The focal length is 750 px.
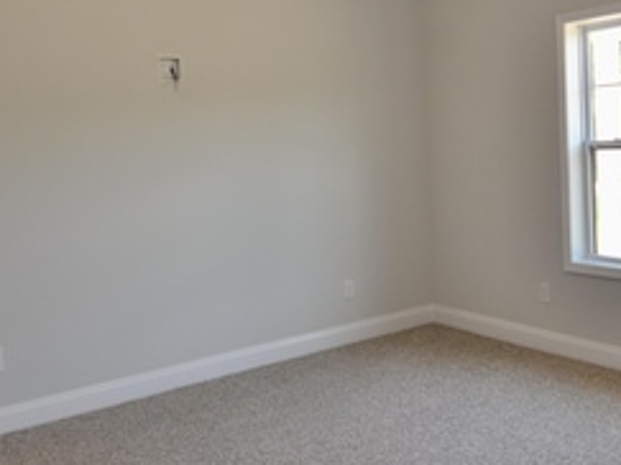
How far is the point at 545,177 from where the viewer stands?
4467 mm

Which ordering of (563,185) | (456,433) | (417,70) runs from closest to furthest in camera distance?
(456,433), (563,185), (417,70)

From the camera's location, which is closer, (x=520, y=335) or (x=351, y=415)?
(x=351, y=415)

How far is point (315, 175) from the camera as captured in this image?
196 inches

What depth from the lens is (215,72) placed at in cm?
460

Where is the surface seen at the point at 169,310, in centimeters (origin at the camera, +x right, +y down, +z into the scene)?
(-74, 41, 459)

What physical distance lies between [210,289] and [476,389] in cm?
166

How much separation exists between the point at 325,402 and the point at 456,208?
1769 millimetres

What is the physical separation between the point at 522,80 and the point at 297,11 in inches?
59.6

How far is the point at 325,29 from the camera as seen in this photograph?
4.92 m

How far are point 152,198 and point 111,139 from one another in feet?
1.28

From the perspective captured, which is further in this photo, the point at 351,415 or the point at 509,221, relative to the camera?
the point at 509,221

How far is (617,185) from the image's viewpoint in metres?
4.21

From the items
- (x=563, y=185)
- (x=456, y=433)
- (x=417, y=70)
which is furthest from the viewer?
(x=417, y=70)

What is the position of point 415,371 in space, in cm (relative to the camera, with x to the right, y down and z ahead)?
(63, 79, 445)

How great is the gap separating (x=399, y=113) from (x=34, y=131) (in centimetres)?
230

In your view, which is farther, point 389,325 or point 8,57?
point 389,325

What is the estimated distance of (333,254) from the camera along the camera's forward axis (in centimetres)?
508

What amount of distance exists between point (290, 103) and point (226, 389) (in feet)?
5.72

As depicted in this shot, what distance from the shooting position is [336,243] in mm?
5084

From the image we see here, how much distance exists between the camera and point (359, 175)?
5.14m

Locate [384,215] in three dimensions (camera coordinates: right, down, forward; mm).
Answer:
(540, -125, 5257)

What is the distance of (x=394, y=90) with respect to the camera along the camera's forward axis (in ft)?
17.1
